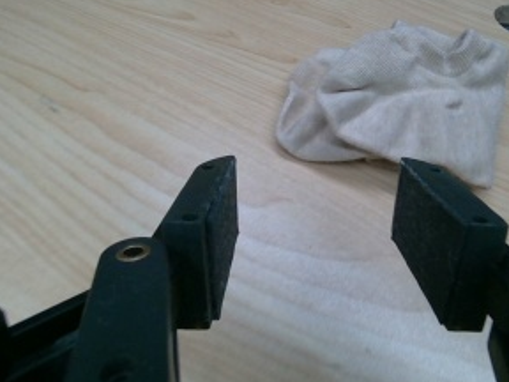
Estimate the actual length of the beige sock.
11.4 cm
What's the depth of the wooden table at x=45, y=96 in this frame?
21.6 cm
